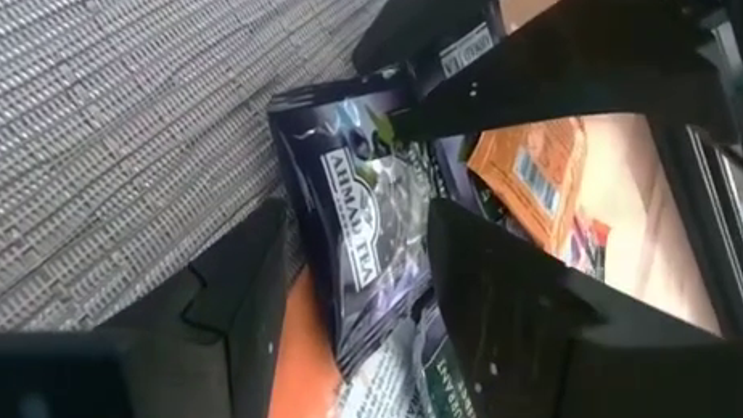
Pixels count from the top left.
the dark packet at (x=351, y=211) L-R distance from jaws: 2 mm to the right
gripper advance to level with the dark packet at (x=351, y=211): 14 mm
